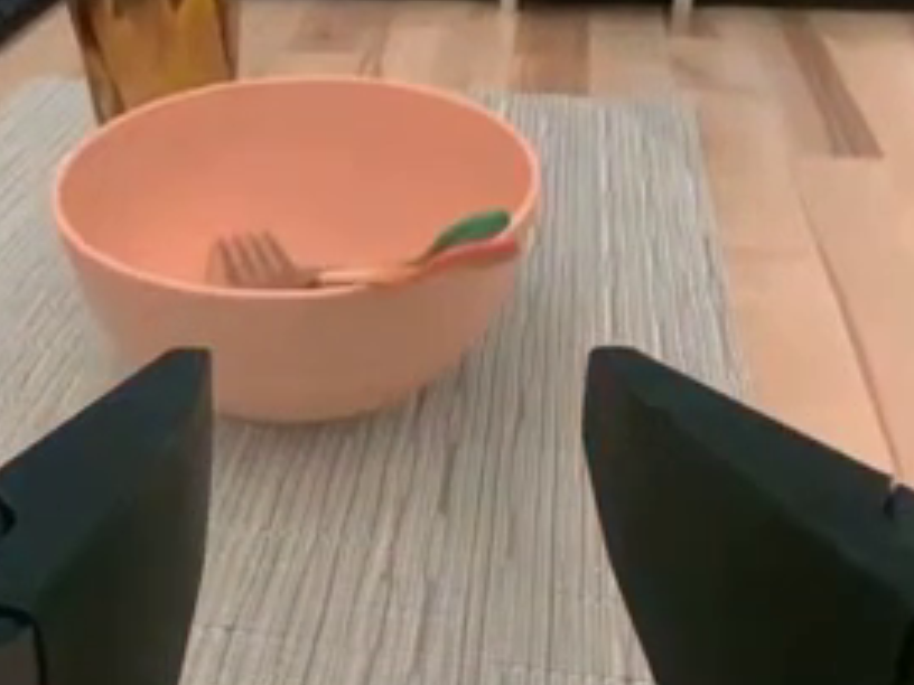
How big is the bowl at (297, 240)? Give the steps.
Real size ≈ 12.5 cm
Edge pixels: (65, 248), (525, 248)
Apparent size = 525 − 65 = 460 px
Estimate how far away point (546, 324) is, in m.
0.385
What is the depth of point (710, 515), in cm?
8.0
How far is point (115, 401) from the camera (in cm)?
9.2
